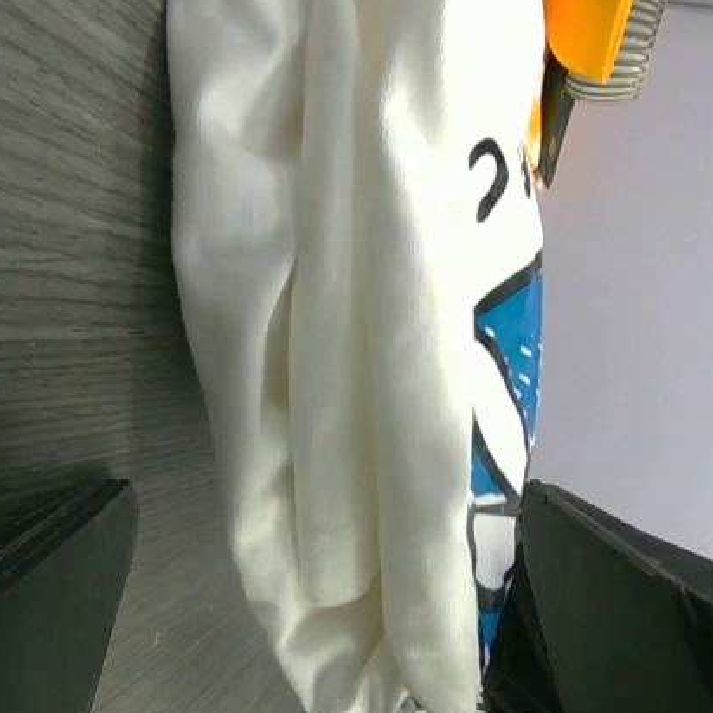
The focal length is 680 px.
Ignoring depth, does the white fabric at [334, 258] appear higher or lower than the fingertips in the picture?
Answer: higher
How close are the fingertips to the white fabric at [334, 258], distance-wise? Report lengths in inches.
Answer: 2.0 inches
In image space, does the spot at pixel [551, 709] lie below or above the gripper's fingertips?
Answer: below
